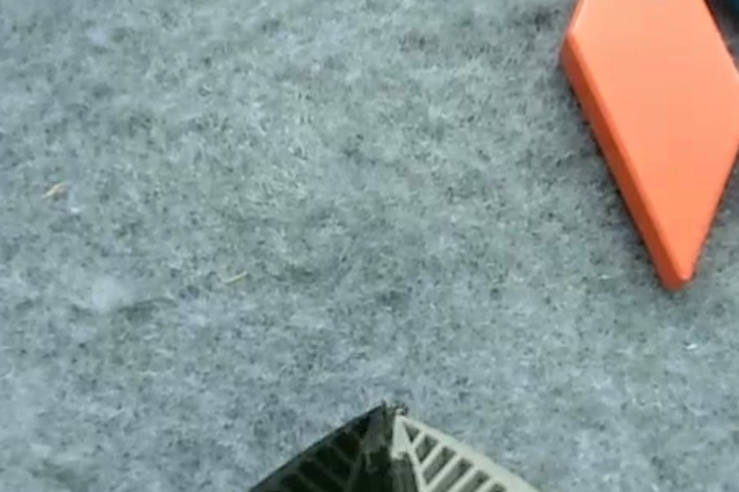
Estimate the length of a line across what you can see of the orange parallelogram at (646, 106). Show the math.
Actual span ≈ 2.6 cm
Endpoints: (592, 131), (735, 66)
Span in pixels = √((735 − 592)² + (131 − 66)²) = 157 px
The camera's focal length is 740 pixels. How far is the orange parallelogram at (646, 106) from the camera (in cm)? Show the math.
Depth = focal length × actual span / span in pixels = 740 × 2.6 / 157 = 12.3 cm
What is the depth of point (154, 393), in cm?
13.8
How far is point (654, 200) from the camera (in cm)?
12.6
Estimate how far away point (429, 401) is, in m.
0.133
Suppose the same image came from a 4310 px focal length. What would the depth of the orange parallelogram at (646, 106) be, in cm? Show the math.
Depth = focal length × actual span / span in pixels = 4310 × 2.6 / 157 = 71.4 cm
